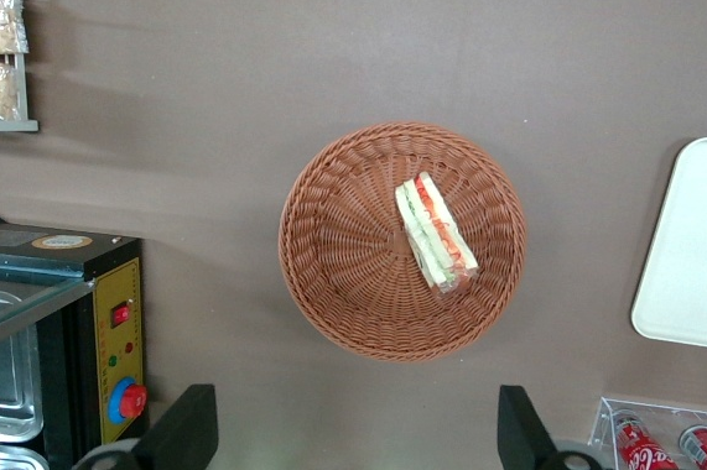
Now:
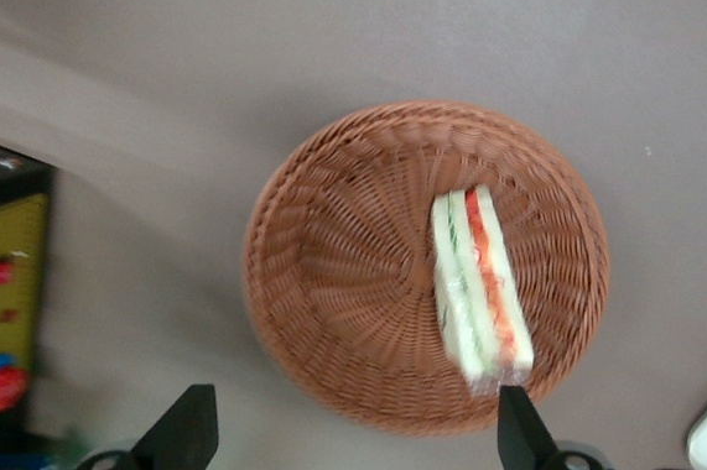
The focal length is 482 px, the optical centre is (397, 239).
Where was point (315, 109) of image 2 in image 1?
[303, 153]
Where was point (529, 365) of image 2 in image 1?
[476, 270]
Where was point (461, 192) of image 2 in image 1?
[411, 180]
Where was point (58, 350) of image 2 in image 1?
[162, 375]
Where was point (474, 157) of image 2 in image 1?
[413, 155]
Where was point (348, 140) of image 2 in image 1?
[328, 163]
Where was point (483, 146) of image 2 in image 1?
[415, 146]
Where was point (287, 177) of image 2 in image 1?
[296, 197]
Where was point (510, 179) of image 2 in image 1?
[441, 164]
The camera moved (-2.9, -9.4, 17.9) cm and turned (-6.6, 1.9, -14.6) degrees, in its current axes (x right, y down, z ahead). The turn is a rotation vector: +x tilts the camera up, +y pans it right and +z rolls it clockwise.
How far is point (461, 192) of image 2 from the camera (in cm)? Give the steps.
In image 1: (411, 180)
Lens distortion: small
Without the rotation = (411, 180) rotated by (6.6, -1.9, 14.6) degrees = (417, 127)
Disparity in y = 127 - 192 = -65 px
Pixels from centre = 127 - 239 = -112 px
Depth = (focal length * move down - pixels from centre * move ahead) / disparity = (482 * (-9.4) - (-112) * 17.9) / (-65) = (-4530.8 - (-2004.8)) / (-65) = -2526 / (-65) = 38.9 cm
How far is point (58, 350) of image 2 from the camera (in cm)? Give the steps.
In image 1: (162, 375)
Lens distortion: small
Without the rotation = (162, 375) rotated by (6.6, -1.9, 14.6) degrees = (127, 254)
Disparity in y = 254 - 350 = -96 px
Pixels from centre = 254 - 239 = 15 px
Depth = (focal length * move down - pixels from centre * move ahead) / disparity = (482 * (-9.4) - 15 * 17.9) / (-96) = (-4530.8 - 268.5) / (-96) = -4799.3 / (-96) = 50.0 cm
